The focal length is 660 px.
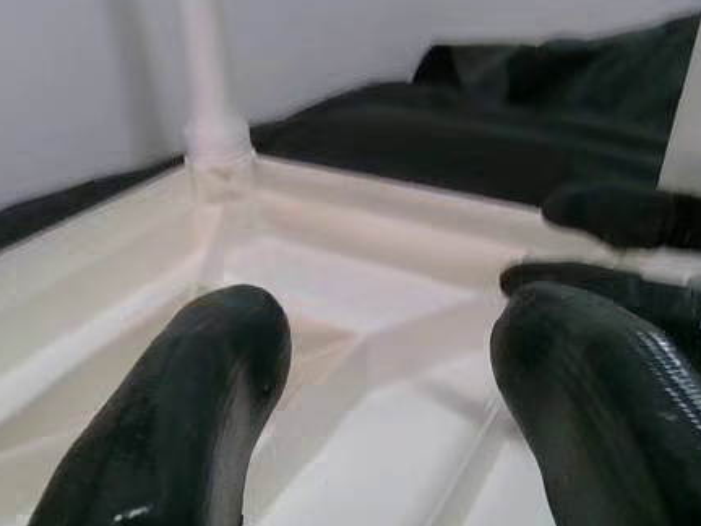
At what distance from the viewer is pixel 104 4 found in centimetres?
57.1

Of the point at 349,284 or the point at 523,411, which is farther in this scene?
the point at 349,284

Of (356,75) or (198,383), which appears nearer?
(198,383)

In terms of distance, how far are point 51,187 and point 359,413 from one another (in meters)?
0.40

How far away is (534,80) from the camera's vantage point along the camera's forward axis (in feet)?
2.70

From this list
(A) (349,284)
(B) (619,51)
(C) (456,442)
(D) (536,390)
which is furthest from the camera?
(B) (619,51)

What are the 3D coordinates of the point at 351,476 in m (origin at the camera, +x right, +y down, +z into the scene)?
(0.000, 0.096, 0.296)

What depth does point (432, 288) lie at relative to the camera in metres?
0.41

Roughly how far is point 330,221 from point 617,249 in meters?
0.20

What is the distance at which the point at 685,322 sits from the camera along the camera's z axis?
0.857ft

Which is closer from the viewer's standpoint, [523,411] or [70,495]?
[70,495]

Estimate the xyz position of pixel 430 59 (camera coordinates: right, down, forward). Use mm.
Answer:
(105, -267, 881)

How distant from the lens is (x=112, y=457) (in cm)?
6.0

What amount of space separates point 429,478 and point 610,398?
0.24 metres

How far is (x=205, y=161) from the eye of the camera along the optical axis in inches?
17.61

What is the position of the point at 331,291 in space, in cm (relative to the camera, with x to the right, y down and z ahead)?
(-1.2, 1.8, 41.7)

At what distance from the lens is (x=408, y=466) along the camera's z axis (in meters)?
0.30

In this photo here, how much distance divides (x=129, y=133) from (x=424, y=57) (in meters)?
0.43

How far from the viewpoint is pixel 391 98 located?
0.84 metres

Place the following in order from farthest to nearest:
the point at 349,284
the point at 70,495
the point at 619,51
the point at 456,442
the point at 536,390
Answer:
the point at 619,51 > the point at 349,284 > the point at 456,442 > the point at 536,390 > the point at 70,495

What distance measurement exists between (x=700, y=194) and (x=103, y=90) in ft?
1.64

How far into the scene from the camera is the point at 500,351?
0.320ft
